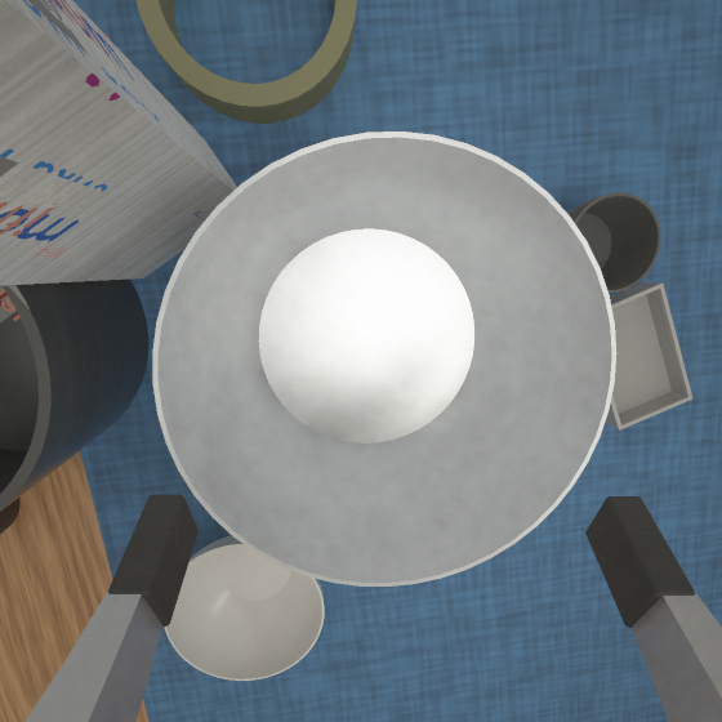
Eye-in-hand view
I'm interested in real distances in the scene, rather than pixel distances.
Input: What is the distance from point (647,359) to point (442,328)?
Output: Around 13 cm.
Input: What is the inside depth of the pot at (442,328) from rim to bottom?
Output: Around 9 cm.
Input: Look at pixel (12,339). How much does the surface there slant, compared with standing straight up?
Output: Around 90 deg.
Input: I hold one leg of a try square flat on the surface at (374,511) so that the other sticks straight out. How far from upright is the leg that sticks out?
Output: Around 79 deg.
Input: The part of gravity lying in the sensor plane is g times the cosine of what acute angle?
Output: Around 77 deg.
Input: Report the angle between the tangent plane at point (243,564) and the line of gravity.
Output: Around 90 deg.
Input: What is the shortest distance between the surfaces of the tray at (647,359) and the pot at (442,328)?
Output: Around 5 cm.
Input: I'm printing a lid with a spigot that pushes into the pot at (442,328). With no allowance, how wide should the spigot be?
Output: Around 16 cm.
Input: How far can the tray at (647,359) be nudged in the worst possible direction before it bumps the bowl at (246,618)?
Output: Around 19 cm.
